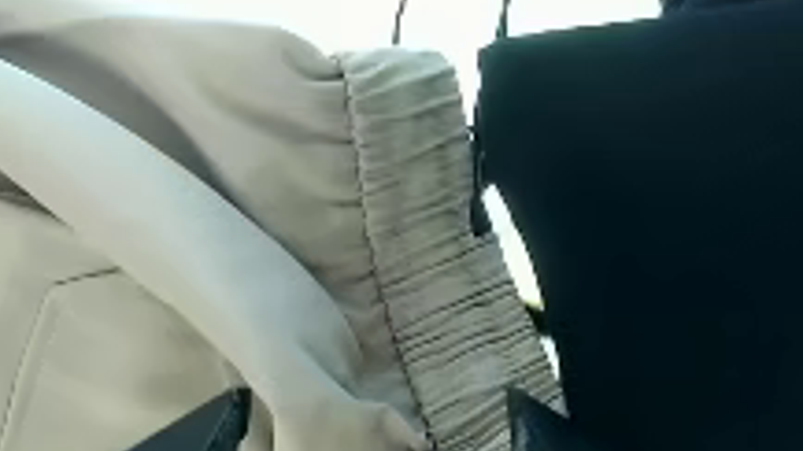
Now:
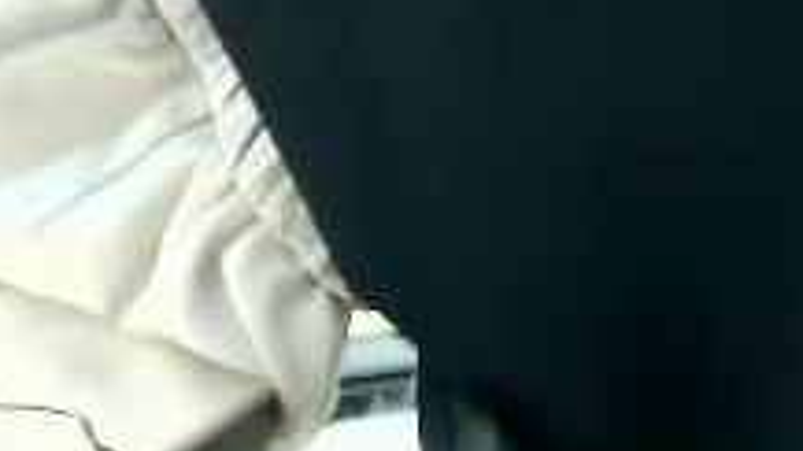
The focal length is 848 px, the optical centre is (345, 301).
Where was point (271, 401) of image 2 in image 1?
on the gripper
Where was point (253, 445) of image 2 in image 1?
on the gripper
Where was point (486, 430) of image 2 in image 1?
on the gripper
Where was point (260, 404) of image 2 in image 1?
on the gripper
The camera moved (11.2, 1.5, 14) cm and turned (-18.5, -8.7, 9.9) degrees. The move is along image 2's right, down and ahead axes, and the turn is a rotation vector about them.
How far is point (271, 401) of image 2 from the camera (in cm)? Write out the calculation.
Match in image 1: it moves with the camera, so can't triangulate
Depth by eye ≈ 15.7 cm
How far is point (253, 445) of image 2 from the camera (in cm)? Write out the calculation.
Match in image 1: it moves with the camera, so can't triangulate
Depth by eye ≈ 13.6 cm
